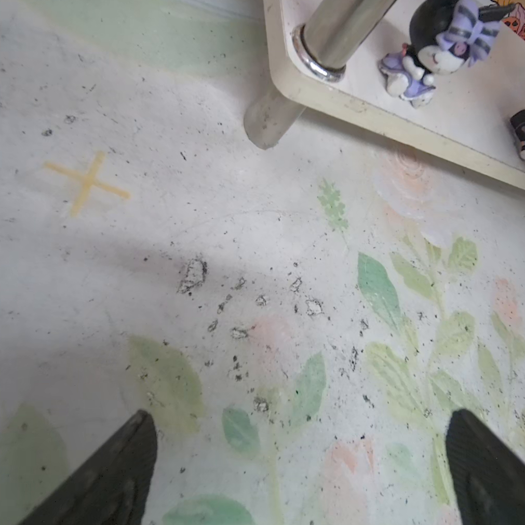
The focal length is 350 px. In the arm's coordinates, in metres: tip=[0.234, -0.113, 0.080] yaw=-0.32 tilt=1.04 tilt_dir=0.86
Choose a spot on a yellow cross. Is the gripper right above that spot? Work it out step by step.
Yellow cross: pixel (86, 177)
Where the gripper would land: (209, 431)
Offset right in the picture ≈ -0.067 m
Offset up in the picture ≈ 0.094 m
Picture right, in the arm's axes = (cos(yaw), sin(yaw)) = (cos(-0.32), sin(-0.32)) = (0.949, -0.315)
Picture up, in the arm's axes = (-sin(yaw), cos(yaw)) = (0.315, 0.949)
Move = offset right · picture right + offset up · picture up = -0.067 · (0.949, -0.315) + 0.094 · (0.315, 0.949) = (-0.034, 0.110) m
Goal = tip + move = (0.234, -0.113) + (-0.034, 0.110) = (0.200, -0.003) m
Length of the move = √((-0.034)² + 0.110²) = 0.115 m
Lined up (within 0.02 m)? 0.115 ≥ 0.02, so no
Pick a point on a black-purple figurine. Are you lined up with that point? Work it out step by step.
Black-purple figurine: pixel (449, 35)
Where the gripper would land: (209, 431)
Offset right in the picture ≈ 0.058 m
Offset up in the picture ≈ 0.151 m
Picture right, in the arm's axes = (cos(yaw), sin(yaw)) = (cos(-0.32), sin(-0.32)) = (0.949, -0.315)
Picture up, in the arm's axes = (-sin(yaw), cos(yaw)) = (0.315, 0.949)
Move = offset right · picture right + offset up · picture up = 0.058 · (0.949, -0.315) + 0.151 · (0.315, 0.949) = (0.103, 0.125) m
Goal = tip + move = (0.234, -0.113) + (0.103, 0.125) = (0.337, 0.012) m
Length of the move = √(0.103² + 0.125²) = 0.162 m
Lined up (within 0.02 m)? 0.162 ≥ 0.02, so no
